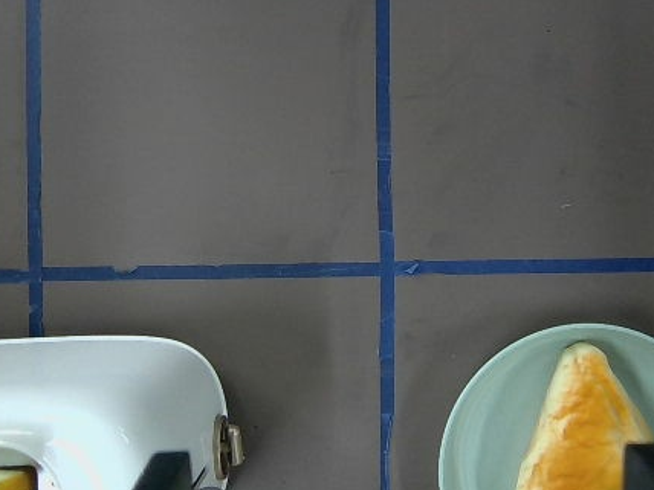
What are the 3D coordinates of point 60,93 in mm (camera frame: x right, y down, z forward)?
(-185, -105, 493)

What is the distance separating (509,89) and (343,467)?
0.948ft

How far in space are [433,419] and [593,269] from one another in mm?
153

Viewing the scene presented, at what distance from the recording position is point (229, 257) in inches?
19.57

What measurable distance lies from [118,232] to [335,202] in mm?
153

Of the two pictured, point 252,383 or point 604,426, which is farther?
point 252,383

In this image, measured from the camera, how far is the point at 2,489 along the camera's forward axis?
1.093ft

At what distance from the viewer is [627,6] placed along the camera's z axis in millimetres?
474

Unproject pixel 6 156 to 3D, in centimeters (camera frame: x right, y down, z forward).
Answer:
(-22.3, -6.2, 49.8)

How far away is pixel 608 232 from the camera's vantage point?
486mm

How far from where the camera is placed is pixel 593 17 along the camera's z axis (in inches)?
18.72

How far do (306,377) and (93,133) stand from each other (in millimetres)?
225

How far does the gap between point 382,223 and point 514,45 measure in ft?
0.507

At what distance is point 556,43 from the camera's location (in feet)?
1.568

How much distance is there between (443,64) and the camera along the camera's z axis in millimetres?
482

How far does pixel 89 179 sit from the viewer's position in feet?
1.630

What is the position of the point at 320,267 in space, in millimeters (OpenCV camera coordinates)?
(-5, 16, 496)

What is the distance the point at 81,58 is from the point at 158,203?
0.373 ft

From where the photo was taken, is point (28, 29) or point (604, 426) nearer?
point (604, 426)

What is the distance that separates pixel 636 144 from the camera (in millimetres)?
481
